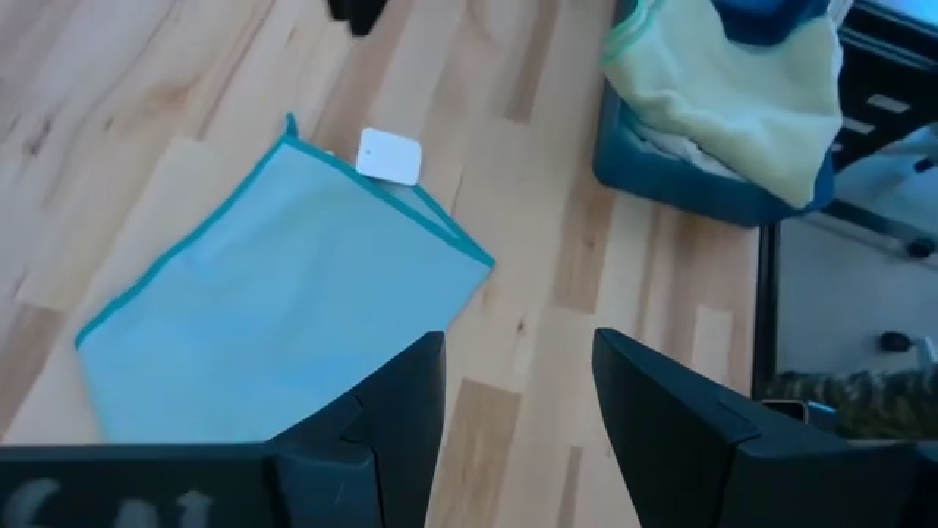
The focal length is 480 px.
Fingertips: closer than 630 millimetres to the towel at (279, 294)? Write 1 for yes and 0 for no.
1
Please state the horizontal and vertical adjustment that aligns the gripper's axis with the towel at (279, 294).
150 millimetres left, 78 millimetres down
